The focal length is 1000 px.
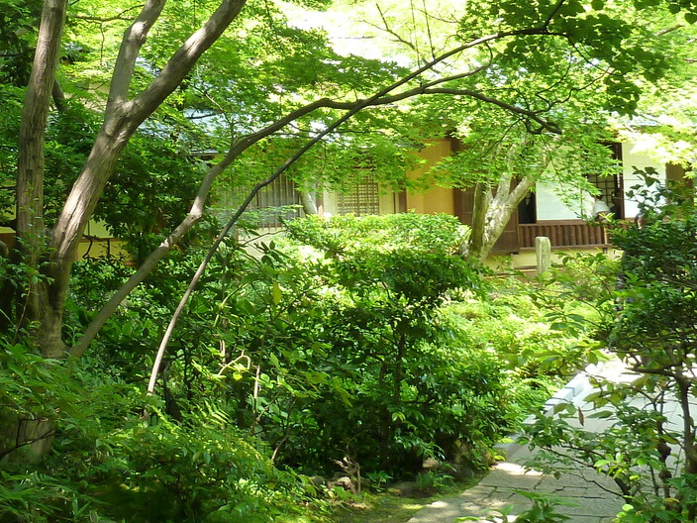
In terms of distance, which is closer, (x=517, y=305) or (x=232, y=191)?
(x=232, y=191)

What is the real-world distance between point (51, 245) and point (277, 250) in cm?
260

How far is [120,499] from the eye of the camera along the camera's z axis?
5.31 meters

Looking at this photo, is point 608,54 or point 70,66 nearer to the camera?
point 608,54

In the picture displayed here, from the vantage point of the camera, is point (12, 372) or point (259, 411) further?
point (259, 411)

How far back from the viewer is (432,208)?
22.7 metres

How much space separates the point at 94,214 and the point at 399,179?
11.6ft

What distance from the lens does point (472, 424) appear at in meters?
8.25

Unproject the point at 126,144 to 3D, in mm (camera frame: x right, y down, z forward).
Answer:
(-1409, -740, 6195)

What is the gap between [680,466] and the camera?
5.46 m

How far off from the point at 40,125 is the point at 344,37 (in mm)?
9786

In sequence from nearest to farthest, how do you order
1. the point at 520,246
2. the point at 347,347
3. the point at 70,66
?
the point at 347,347
the point at 70,66
the point at 520,246

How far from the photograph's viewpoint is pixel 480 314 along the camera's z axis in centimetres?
1163

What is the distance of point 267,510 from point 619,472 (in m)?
1.82

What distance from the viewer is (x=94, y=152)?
219 inches

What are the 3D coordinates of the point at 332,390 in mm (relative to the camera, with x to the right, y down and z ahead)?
(-137, 922, 7483)

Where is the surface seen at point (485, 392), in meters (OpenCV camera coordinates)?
(1.09, 1.04, 8.58)

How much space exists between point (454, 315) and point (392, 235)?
6.74ft

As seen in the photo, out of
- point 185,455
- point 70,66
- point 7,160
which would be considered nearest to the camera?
point 185,455

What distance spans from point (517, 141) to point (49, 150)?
6.15m

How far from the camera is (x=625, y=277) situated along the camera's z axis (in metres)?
4.99

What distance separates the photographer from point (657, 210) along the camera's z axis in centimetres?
526

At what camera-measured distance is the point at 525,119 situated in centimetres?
671
